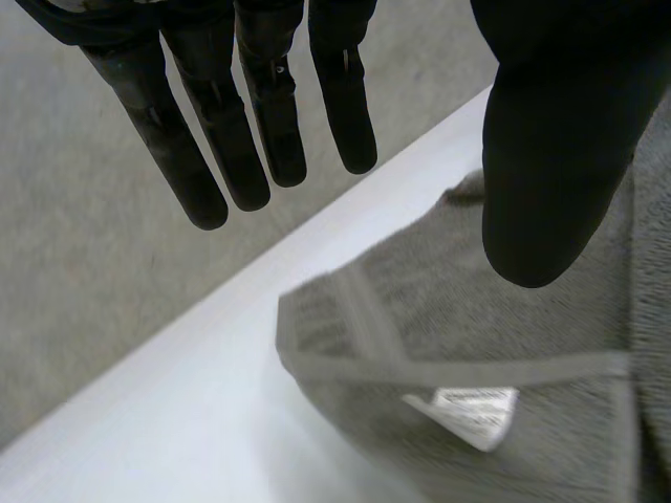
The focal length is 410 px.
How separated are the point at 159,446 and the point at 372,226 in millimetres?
347

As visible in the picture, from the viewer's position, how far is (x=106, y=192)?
0.613 metres

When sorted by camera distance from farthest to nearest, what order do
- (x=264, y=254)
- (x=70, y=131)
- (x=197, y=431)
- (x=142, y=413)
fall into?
(x=264, y=254) → (x=70, y=131) → (x=142, y=413) → (x=197, y=431)

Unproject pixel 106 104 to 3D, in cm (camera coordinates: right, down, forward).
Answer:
(-33.9, -22.2, 60.1)

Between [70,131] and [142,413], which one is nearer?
[142,413]

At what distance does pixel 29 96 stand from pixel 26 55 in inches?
2.15

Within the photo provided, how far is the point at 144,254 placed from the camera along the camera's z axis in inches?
25.47

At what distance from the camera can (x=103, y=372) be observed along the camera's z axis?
639 mm

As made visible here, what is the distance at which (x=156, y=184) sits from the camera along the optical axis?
64.3cm

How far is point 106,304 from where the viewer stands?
631 mm

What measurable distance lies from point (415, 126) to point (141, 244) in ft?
1.878

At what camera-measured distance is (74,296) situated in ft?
2.003

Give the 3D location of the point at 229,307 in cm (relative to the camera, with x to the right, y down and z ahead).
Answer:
(-15.2, 7.5, 58.4)

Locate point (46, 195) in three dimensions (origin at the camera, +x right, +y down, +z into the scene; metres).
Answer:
(-0.412, -0.085, 0.580)

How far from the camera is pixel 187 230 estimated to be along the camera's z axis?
2.205 feet

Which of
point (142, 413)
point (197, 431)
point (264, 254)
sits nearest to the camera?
point (197, 431)

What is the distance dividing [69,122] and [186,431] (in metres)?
0.478

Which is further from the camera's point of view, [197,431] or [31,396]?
[31,396]

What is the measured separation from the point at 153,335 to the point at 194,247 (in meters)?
0.157

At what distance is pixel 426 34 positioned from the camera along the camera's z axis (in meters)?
0.837

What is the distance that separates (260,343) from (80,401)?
346 millimetres

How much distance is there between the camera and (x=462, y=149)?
623 millimetres

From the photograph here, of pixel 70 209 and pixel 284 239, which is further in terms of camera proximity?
pixel 284 239
